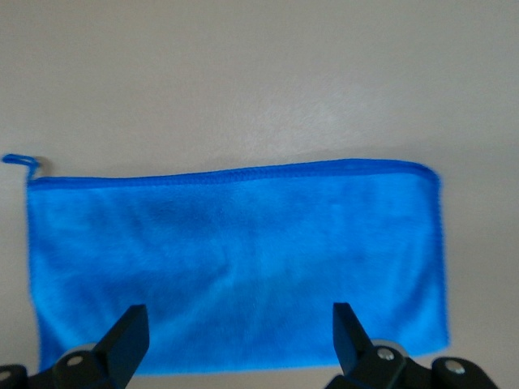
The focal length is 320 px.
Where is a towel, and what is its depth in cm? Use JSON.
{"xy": [235, 263], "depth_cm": 22.6}
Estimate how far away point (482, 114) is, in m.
0.224
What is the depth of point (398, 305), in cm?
22.8
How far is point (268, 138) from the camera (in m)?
0.226
